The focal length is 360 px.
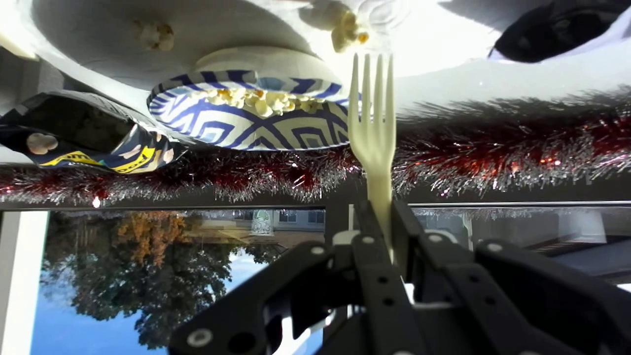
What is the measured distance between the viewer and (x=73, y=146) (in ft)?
0.836

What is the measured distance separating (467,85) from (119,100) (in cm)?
28.8

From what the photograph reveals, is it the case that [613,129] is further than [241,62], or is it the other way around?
[613,129]

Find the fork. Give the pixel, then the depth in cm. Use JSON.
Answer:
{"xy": [375, 150], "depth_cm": 16.3}

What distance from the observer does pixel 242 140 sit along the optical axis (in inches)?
11.77

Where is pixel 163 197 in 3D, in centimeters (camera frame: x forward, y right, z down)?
(62.2, -26.5, 3.1)

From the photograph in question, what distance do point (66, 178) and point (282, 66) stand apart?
66.7cm

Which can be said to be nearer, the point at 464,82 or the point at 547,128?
the point at 464,82

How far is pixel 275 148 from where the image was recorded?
309 millimetres

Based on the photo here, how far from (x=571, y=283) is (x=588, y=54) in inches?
7.27

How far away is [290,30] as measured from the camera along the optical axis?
0.647 ft

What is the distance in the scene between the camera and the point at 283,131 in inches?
11.73

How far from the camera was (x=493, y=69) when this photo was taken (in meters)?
0.242

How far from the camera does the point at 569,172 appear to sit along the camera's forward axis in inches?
13.64

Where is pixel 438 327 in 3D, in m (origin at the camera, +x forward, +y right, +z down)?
(0.088, 0.029, 0.036)

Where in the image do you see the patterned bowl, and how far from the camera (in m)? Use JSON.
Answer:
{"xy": [231, 123], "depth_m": 0.284}

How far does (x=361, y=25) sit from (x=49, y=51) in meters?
0.196

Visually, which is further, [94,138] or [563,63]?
[94,138]

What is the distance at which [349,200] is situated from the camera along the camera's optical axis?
0.644 metres
